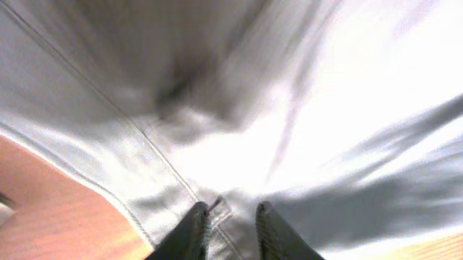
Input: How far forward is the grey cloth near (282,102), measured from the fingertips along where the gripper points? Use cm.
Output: 7.0
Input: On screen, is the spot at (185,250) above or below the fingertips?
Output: below
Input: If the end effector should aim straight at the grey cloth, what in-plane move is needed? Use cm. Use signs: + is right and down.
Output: [+3.2, -2.3]
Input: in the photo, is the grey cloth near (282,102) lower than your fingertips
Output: no
